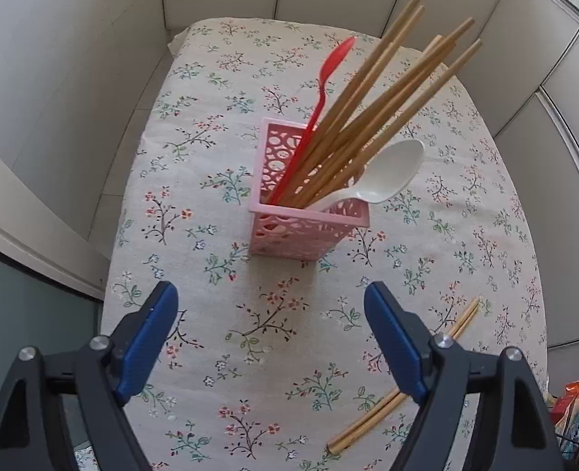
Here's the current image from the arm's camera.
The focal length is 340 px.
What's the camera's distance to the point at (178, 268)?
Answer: 9.1 inches
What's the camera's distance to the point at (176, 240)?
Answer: 9.4 inches
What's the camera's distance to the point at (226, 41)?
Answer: 14.5 inches
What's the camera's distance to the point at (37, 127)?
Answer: 10.9 inches
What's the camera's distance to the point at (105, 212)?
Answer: 21.3 inches
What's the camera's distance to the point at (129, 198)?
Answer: 9.7 inches
